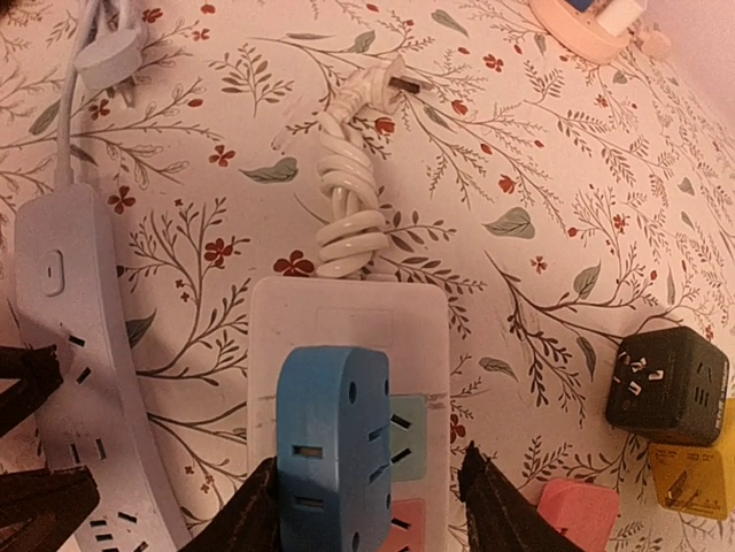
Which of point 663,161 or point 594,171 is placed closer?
point 594,171

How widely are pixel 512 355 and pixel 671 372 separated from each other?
90mm

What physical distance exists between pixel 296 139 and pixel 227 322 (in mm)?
97

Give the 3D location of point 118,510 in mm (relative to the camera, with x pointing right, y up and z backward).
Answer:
(-94, -89, -108)

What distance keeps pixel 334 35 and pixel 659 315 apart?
0.948ft

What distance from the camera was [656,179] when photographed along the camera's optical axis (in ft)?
0.847

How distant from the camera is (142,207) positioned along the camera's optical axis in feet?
0.536

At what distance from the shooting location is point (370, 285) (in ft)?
0.486

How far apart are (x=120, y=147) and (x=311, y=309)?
135 millimetres

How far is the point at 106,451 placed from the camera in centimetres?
11.3

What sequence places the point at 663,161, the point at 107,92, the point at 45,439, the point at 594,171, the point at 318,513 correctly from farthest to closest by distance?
the point at 663,161 → the point at 594,171 → the point at 107,92 → the point at 45,439 → the point at 318,513

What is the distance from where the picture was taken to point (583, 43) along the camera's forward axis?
0.839ft

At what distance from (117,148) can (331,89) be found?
0.396 ft

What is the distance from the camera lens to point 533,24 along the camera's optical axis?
0.268 meters

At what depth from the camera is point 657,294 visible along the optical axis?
0.744ft

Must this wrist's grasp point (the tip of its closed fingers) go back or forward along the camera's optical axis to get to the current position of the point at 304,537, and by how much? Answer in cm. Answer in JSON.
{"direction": "back", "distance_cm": 1.7}

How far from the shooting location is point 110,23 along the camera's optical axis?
16.8 cm

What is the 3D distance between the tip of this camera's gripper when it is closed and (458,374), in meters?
0.096

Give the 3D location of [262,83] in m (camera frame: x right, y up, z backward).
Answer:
(-0.059, 0.104, -0.193)

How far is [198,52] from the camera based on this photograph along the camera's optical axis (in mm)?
190

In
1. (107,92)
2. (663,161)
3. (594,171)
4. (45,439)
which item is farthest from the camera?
(663,161)

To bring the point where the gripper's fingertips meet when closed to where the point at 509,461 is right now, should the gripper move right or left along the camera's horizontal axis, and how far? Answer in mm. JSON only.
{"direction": "right", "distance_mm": 70}

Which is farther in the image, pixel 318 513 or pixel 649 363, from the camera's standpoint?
pixel 649 363

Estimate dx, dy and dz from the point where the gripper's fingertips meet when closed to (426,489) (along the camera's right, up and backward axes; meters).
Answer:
(0.019, -0.025, -0.032)

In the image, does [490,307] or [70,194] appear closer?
[70,194]

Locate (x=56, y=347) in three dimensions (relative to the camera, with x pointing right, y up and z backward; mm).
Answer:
(-121, -29, -116)

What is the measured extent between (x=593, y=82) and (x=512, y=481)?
30.7cm
